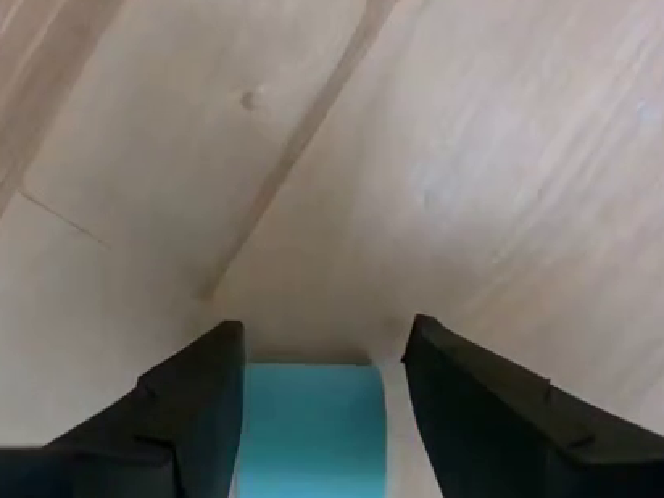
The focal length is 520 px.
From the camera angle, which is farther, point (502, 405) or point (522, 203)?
point (522, 203)

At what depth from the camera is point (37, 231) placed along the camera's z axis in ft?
0.353

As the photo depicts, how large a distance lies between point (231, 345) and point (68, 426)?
5.4 cm

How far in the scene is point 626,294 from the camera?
0.118 meters

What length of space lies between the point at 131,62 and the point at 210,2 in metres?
0.020

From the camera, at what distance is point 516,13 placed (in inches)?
4.28

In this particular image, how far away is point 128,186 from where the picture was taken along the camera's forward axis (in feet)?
0.353

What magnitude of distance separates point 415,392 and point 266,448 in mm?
30

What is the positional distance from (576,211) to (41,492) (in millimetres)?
110

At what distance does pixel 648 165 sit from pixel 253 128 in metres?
0.082

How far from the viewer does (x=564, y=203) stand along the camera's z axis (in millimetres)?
115

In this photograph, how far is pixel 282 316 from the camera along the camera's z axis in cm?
11.4

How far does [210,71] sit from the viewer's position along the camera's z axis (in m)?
0.106

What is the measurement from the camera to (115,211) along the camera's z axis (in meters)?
0.108

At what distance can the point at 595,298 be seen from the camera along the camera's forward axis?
0.118 m

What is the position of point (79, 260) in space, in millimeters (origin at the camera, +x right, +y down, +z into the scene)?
(-55, 2, 109)

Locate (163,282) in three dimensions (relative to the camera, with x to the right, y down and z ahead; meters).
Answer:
(-0.037, 0.007, 0.111)

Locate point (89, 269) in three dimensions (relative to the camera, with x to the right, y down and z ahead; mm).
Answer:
(-53, 5, 109)

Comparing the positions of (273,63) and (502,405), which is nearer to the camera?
(502,405)

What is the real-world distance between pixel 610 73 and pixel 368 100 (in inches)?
1.94

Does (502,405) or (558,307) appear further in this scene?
(558,307)
